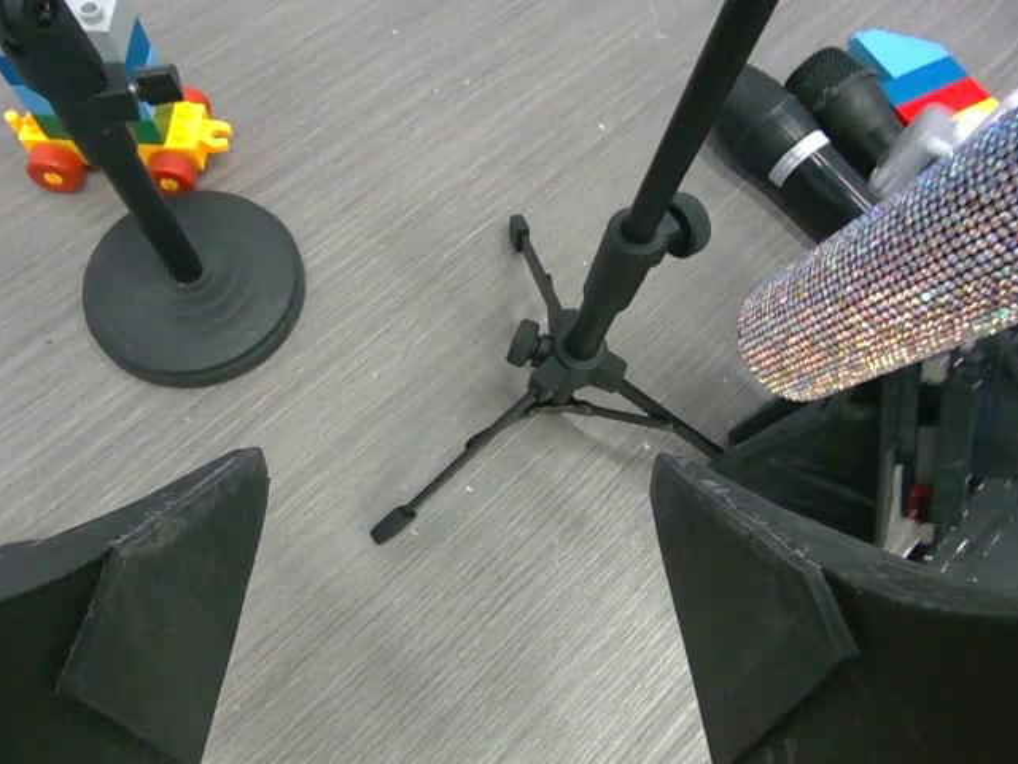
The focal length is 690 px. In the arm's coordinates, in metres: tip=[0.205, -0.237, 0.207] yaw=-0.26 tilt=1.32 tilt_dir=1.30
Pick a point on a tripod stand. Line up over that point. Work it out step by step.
Tripod stand: pixel (640, 242)
Where the gripper would land: (435, 597)
Gap right in the image ~ 0.059 m
Gap up in the image ~ 0.085 m
Image right, in the arm's axes = (cos(yaw), sin(yaw)) = (cos(-0.26), sin(-0.26)) = (0.966, -0.257)
Image up, in the arm's axes = (-sin(yaw), cos(yaw)) = (0.257, 0.966)
Move = gap right * image right + gap up * image up = 0.059 * (0.966, -0.257) + 0.085 * (0.257, 0.966) = (0.079, 0.067) m
Goal = tip + move = (0.205, -0.237) + (0.079, 0.067) = (0.284, -0.170) m
Length of the move = sqrt(0.079**2 + 0.067**2) = 0.104 m
Lined up to begin with (within 0.02 m)? 0.104 >= 0.02, so no
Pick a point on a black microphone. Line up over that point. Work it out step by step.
Black microphone: pixel (832, 83)
Where the gripper would land: (435, 597)
Gap right in the image ~ 0.229 m
Gap up in the image ~ 0.288 m
Image right, in the arm's axes = (cos(yaw), sin(yaw)) = (cos(-0.26), sin(-0.26)) = (0.966, -0.257)
Image up, in the arm's axes = (-sin(yaw), cos(yaw)) = (0.257, 0.966)
Move = gap right * image right + gap up * image up = 0.229 * (0.966, -0.257) + 0.288 * (0.257, 0.966) = (0.295, 0.219) m
Goal = tip + move = (0.205, -0.237) + (0.295, 0.219) = (0.500, -0.018) m
Length of the move = sqrt(0.295**2 + 0.219**2) = 0.367 m
Lined up to begin with (within 0.02 m)? 0.367 >= 0.02, so no
